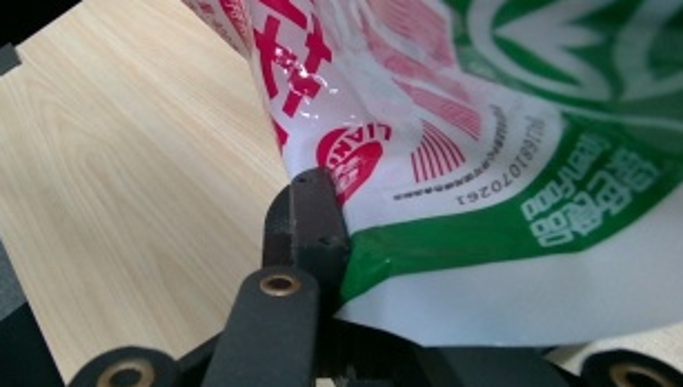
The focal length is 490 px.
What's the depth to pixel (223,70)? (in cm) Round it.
Approximately 32 centimetres
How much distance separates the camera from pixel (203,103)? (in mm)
Approximately 302 millimetres
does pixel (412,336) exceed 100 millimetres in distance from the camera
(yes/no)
No
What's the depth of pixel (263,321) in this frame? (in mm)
Approximately 65 millimetres
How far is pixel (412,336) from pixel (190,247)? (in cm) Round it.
Approximately 19 centimetres
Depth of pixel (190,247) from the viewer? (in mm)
Approximately 241 millimetres
